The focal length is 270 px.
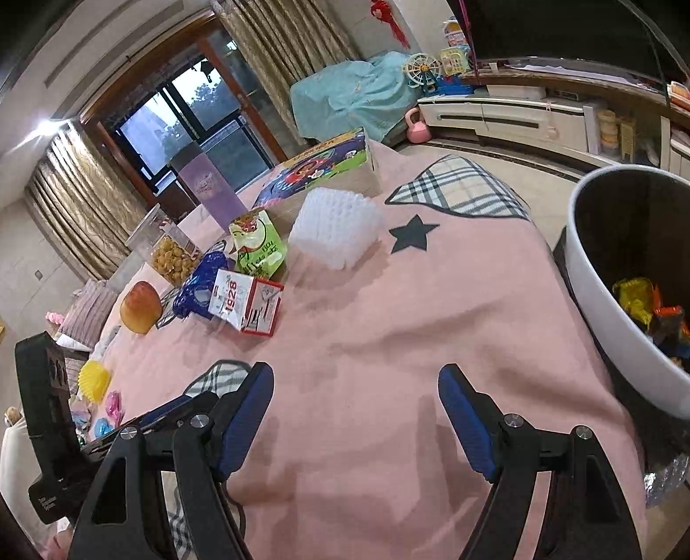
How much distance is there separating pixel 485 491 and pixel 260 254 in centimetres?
28.8

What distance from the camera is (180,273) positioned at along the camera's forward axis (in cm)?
45.8

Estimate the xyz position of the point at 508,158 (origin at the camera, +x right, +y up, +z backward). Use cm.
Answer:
(83.4, 64.5, -111.7)

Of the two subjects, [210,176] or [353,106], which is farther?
[353,106]

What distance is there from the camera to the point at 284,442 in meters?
0.144

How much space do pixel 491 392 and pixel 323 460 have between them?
0.320 feet

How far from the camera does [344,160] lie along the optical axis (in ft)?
1.054

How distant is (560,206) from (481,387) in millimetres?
1051

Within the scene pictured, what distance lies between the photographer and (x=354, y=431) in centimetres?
13.3

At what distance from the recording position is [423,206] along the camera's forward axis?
24.2 centimetres

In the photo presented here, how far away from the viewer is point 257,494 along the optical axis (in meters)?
0.123

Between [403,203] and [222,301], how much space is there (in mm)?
207

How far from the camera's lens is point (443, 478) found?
0.306ft

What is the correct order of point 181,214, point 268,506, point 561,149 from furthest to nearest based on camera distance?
1. point 181,214
2. point 561,149
3. point 268,506

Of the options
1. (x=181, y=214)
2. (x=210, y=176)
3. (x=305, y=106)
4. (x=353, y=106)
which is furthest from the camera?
(x=181, y=214)

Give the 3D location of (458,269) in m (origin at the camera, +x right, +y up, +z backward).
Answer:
(0.078, 0.008, -0.176)

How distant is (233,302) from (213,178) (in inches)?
12.47

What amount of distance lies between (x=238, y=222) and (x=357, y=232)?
0.605ft

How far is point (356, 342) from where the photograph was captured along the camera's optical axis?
0.578 feet

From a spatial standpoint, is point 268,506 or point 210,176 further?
point 210,176

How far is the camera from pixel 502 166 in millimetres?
1096

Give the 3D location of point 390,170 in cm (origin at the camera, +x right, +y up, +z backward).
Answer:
(6.3, 15.5, -35.7)

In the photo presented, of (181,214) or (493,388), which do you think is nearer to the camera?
(493,388)
